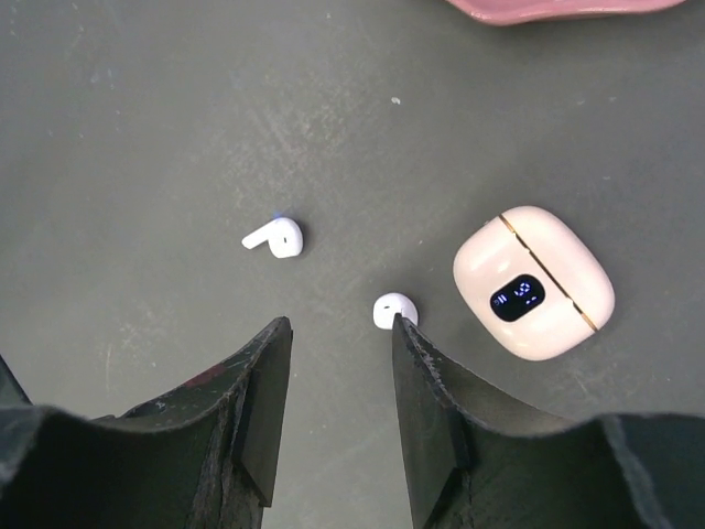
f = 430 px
Question: Note to self: check how much farther the spot at x=367, y=252 is from the camera than the spot at x=506, y=343. In inches, please.
Answer: 1.3

Question: Find the depth of the spot at x=553, y=197. In inches, please.
Answer: 6.5

Question: whats closer to the camera the spot at x=99, y=72 or the spot at x=467, y=182
Answer: spot at x=467, y=182

Question: In this picture, how far from the camera is the spot at x=600, y=217 in inches?
Answer: 6.3

